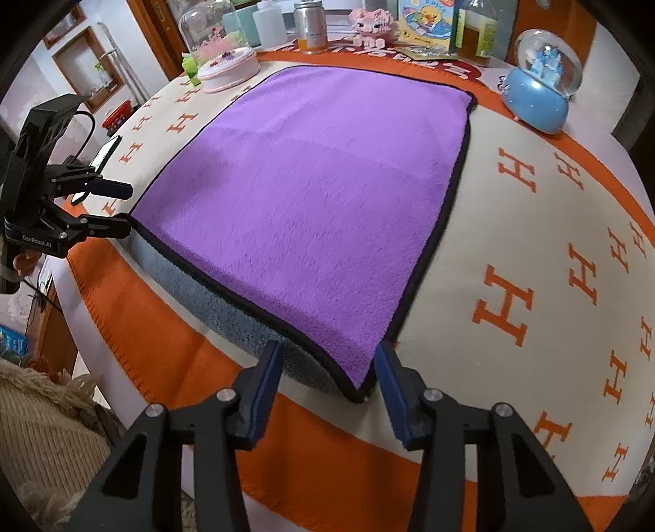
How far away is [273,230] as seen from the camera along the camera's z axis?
177 millimetres

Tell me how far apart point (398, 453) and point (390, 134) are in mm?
252

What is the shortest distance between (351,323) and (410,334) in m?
0.037

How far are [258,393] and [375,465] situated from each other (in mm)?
99

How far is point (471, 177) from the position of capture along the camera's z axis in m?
0.180

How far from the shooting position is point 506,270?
150 millimetres

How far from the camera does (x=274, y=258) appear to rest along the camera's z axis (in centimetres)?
16.9

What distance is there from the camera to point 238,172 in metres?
0.203

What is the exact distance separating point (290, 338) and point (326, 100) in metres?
0.253

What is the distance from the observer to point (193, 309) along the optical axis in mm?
158

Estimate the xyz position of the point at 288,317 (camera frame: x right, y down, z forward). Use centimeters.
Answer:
(-2.5, 2.3, 15.4)

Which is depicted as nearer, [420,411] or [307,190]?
[420,411]

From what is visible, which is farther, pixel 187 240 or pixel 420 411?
pixel 187 240

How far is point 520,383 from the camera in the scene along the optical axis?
4.85 inches

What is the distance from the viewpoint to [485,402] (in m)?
0.124

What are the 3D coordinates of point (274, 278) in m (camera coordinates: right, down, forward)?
(-0.036, -0.002, 0.165)

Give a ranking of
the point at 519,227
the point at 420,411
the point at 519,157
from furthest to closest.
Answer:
the point at 519,157
the point at 519,227
the point at 420,411

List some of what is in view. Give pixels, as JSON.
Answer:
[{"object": "blue snow globe", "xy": [540, 82]}]
